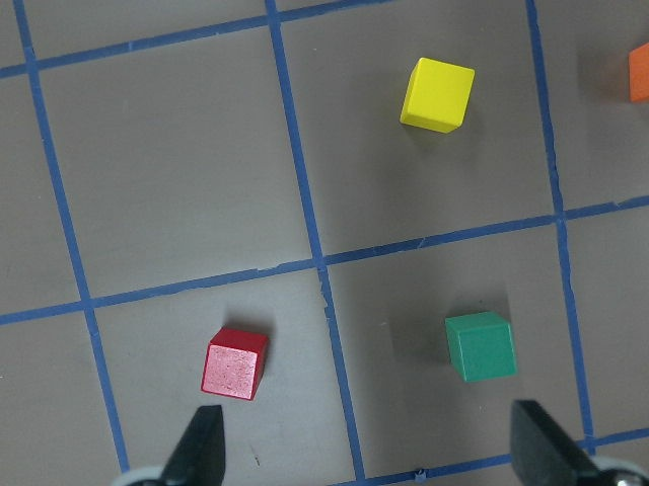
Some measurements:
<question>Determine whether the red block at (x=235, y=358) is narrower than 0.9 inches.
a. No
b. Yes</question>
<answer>a</answer>
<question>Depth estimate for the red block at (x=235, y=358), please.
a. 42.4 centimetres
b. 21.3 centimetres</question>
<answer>a</answer>
